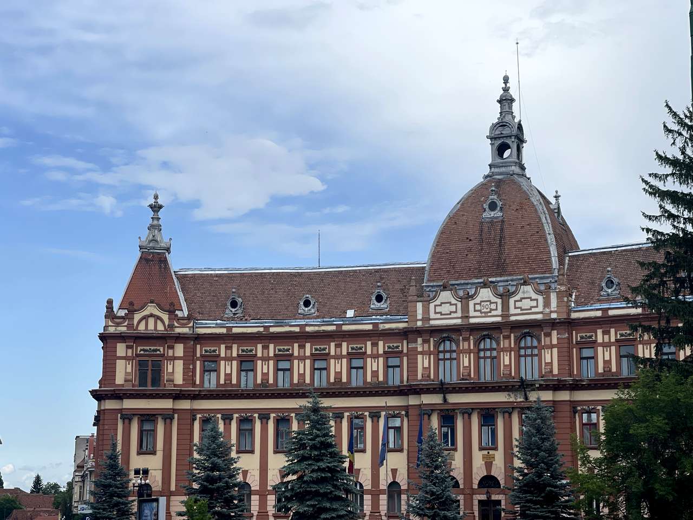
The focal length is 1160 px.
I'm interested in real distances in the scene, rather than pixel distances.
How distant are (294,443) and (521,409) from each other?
16.4 meters

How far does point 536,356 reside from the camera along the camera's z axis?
7000cm

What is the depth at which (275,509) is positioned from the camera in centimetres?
6450

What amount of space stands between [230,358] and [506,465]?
747 inches

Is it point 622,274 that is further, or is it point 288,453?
point 622,274

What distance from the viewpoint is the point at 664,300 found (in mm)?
50188

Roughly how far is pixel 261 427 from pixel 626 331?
76.8 ft

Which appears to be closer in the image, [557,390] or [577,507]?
[577,507]

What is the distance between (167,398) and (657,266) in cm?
3500

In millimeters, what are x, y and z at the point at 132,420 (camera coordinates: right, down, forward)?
(-13512, 10096, 73500)

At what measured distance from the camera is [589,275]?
71875mm

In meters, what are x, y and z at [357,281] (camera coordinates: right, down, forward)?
(0.70, 1.42, 77.56)

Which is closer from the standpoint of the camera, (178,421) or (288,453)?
(288,453)

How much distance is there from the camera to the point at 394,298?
248ft

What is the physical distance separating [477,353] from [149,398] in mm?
20912

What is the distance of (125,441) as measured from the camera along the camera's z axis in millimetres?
72938

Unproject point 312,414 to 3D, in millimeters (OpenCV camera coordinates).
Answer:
(-1726, 7856, 59406)

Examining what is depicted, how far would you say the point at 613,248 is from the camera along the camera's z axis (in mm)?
73000

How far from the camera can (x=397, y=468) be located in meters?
71.9

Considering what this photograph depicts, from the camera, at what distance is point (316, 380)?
244 ft

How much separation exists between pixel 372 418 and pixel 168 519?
46.2 feet
